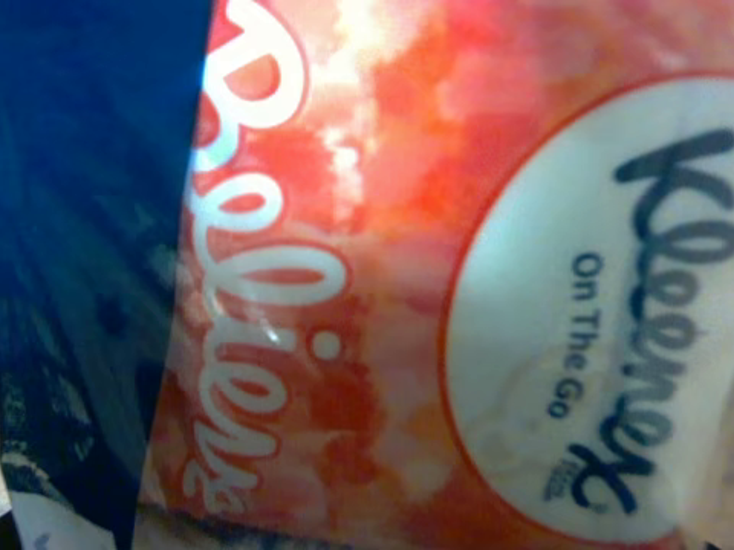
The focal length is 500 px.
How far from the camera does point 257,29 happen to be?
0.084 m

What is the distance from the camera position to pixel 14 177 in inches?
3.83

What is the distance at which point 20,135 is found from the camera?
96 mm

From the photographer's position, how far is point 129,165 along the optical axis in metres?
0.094

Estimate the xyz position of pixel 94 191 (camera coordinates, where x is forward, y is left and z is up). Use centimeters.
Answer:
(9.6, 5.5, 1.7)

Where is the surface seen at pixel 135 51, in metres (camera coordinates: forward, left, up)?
(0.090, 0.044, 0.042)

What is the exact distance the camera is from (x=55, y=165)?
9.6cm

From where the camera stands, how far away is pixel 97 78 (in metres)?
0.092

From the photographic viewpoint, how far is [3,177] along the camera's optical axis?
97 mm

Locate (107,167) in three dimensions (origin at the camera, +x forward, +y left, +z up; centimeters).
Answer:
(9.5, 5.2, 2.2)

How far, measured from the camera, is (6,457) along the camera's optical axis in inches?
4.52

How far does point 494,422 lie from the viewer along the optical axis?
0.087 meters
